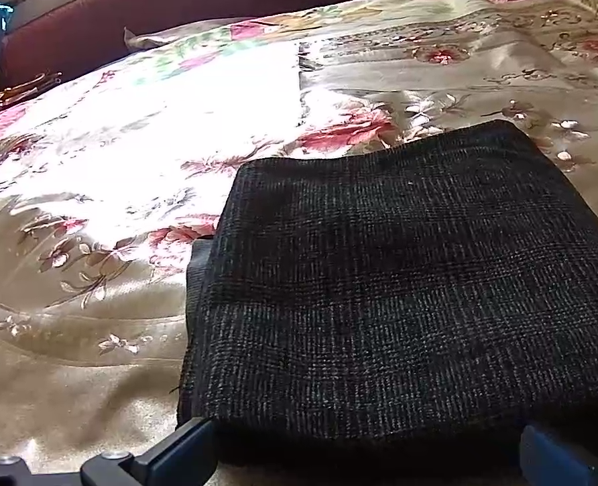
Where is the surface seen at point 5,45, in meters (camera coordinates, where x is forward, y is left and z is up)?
(1.945, 1.403, 0.967)

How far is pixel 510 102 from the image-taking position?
474 millimetres

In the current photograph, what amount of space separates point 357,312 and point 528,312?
0.235 feet

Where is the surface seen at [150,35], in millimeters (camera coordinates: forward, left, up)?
(1984, 659, 908)

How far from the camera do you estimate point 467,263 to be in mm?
218

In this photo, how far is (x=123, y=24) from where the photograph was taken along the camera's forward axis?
6.564 ft

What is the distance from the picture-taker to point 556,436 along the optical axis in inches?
4.20

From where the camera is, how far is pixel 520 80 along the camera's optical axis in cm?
57.0

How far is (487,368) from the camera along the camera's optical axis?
6.55 inches

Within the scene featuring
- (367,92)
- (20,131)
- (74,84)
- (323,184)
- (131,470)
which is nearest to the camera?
(131,470)

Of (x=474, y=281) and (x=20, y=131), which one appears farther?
(x=20, y=131)

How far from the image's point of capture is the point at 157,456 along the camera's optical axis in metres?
0.106

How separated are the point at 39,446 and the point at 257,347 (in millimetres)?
151

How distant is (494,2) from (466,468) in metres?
1.002

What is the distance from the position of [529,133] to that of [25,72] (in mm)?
2269

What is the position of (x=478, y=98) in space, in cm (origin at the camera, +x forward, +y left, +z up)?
(49.6, -18.5, 15.8)

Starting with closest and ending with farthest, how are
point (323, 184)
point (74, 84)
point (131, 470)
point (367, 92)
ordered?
point (131, 470)
point (323, 184)
point (367, 92)
point (74, 84)

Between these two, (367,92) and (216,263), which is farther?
(367,92)

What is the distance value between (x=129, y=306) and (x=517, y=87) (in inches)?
18.14

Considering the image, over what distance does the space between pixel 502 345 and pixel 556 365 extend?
0.075ft

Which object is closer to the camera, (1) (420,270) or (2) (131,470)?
(2) (131,470)

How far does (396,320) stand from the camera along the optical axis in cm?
20.1

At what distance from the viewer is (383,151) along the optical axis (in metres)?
0.299
